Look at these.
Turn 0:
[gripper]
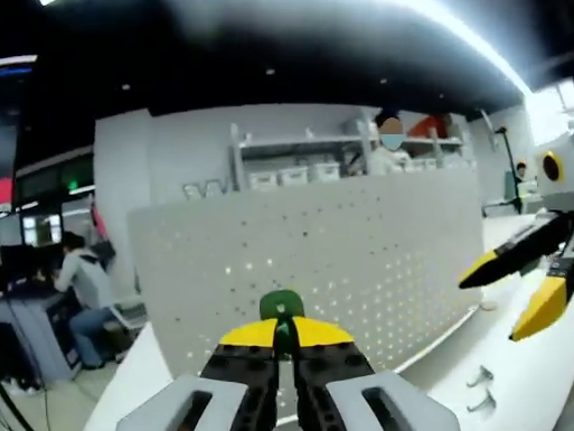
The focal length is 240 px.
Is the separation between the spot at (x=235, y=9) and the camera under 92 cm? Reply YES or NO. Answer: NO
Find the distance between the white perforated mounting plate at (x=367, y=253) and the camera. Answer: 33 cm
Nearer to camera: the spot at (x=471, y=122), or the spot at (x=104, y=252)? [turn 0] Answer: The spot at (x=104, y=252)
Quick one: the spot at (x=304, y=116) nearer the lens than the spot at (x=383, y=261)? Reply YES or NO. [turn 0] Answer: NO
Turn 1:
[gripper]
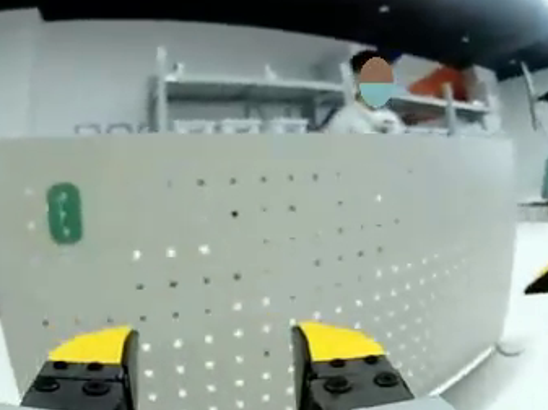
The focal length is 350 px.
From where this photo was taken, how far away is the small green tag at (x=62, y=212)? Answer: 21 cm
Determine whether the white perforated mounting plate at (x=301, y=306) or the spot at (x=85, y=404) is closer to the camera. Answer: The spot at (x=85, y=404)
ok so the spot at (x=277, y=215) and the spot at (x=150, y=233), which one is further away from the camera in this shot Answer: The spot at (x=277, y=215)
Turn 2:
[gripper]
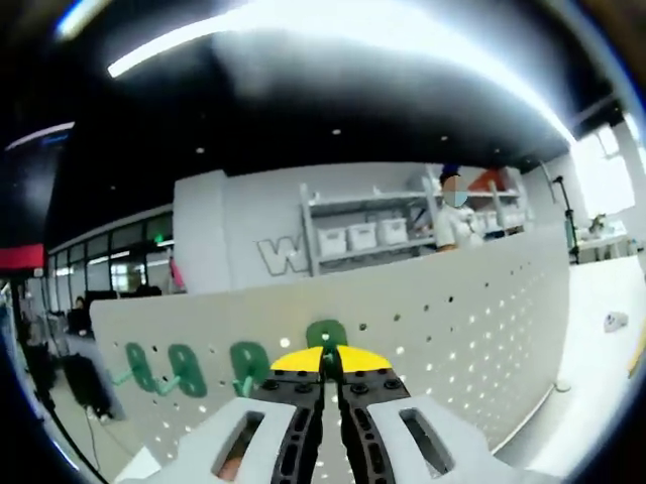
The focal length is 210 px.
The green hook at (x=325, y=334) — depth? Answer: 12 cm
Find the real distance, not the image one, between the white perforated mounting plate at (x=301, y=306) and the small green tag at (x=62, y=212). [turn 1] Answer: 21 cm
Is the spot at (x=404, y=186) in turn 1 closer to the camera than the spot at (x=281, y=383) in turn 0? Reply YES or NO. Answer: NO
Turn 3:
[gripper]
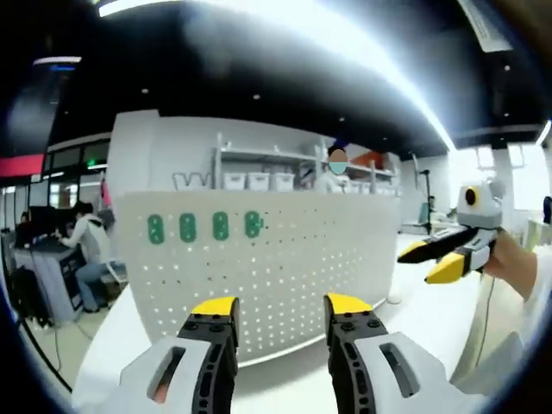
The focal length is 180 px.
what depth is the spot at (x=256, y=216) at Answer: 30 cm
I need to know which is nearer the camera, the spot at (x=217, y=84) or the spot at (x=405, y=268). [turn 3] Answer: The spot at (x=405, y=268)
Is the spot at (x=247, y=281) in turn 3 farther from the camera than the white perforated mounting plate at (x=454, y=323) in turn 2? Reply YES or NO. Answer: YES
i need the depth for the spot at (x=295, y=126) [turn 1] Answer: 243 cm
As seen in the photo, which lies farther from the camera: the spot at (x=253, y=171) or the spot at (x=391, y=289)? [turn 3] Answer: The spot at (x=253, y=171)
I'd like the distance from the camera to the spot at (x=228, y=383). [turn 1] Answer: 28 cm
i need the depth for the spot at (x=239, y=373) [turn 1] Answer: 28 cm
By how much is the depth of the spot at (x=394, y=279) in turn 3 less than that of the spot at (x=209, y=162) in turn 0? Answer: 207 cm
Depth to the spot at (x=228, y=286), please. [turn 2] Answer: 228 cm
